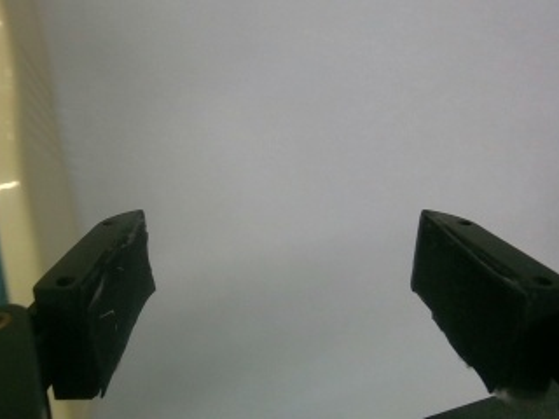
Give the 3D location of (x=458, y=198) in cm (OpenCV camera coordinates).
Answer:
(15.6, -1.0, 34.9)

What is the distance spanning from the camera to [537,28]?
38.1cm

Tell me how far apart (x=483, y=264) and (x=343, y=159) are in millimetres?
244

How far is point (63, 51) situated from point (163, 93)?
7.3cm

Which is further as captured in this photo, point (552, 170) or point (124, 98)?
point (552, 170)

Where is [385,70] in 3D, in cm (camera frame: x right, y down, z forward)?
(8.8, -11.8, 33.0)

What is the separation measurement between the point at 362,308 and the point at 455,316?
0.786 ft

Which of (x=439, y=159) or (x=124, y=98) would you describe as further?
(x=439, y=159)

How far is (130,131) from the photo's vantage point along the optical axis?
0.264m

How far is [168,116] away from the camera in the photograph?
27.3 centimetres

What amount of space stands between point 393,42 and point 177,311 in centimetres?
28.4

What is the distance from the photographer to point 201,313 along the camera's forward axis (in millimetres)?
277

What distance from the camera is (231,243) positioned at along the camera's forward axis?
286mm

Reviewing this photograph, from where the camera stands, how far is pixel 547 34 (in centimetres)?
38.5

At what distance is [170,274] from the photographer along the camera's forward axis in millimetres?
271

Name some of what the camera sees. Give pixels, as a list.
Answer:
- cream bin (21, 175)

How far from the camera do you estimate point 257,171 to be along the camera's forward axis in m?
0.293

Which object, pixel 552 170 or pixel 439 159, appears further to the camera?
pixel 552 170
